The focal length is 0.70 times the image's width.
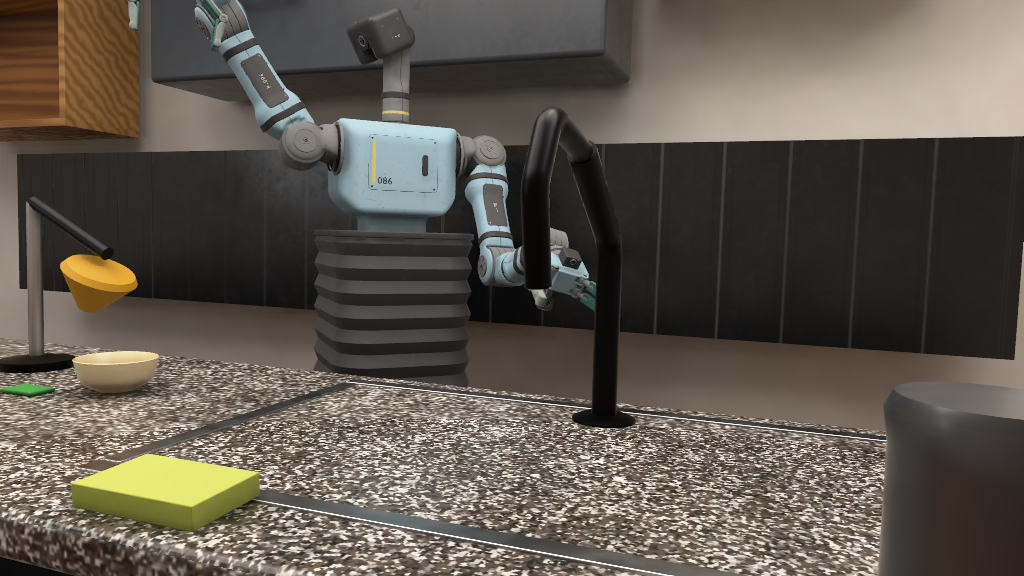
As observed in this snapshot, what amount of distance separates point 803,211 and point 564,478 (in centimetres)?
121.8

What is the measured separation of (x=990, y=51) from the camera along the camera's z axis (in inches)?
68.58

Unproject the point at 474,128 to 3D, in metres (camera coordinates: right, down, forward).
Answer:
(-0.114, -0.486, 2.210)

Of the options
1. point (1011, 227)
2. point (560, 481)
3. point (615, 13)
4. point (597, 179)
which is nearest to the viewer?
point (560, 481)

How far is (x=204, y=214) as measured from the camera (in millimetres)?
2307

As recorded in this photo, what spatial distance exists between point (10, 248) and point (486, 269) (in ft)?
7.841

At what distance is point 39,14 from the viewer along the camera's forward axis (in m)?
2.689

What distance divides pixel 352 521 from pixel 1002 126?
6.007ft

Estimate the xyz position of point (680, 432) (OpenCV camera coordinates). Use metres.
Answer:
(0.212, 0.182, 0.915)

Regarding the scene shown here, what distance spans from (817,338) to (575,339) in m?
0.685

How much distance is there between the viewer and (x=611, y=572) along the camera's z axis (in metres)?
0.524

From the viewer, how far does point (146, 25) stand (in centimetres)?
262.6

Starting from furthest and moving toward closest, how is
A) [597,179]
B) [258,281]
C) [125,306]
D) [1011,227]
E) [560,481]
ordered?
[125,306] → [258,281] → [1011,227] → [597,179] → [560,481]

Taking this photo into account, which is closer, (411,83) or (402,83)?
(402,83)

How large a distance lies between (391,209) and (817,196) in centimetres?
98.2

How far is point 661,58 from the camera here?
2.008 m

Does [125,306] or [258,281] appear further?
[125,306]

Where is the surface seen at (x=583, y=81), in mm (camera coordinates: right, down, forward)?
(198, -571, 2006)

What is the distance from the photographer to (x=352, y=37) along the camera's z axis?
1.627 m

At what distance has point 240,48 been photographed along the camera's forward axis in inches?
58.45

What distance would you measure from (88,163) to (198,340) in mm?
703

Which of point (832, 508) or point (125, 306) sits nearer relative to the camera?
point (832, 508)

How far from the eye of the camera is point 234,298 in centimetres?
228.5
